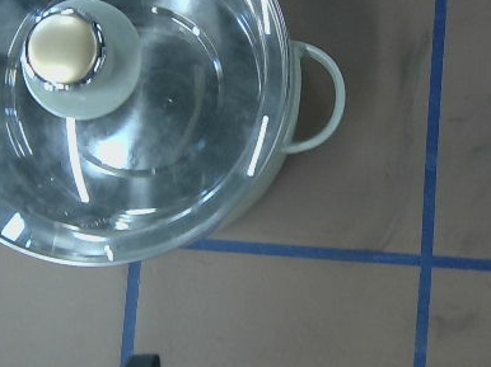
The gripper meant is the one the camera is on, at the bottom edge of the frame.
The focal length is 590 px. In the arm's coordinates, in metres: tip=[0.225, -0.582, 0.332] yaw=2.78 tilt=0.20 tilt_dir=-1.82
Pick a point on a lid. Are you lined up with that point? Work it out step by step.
Lid: at (99, 83)
Where the gripper would land: (318, 256)
Gap right in the image ≈ -0.120 m
Gap up in the image ≈ 0.110 m
Image right, in the arm's axes = (cos(yaw), sin(yaw)) = (cos(2.78), sin(2.78)) = (-0.935, 0.354)
Image up, in the arm's axes = (-sin(yaw), cos(yaw)) = (-0.354, -0.935)
Move = gap right * image right + gap up * image up = -0.120 * (-0.935, 0.354) + 0.110 * (-0.354, -0.935) = (0.073, -0.145) m
Target = tip + move = (0.225, -0.582) + (0.073, -0.145) = (0.298, -0.727) m
Length of the move = sqrt(0.073^2 + (-0.145)^2) = 0.162 m
Lined up (within 0.02 m)? 0.162 >= 0.02, so no
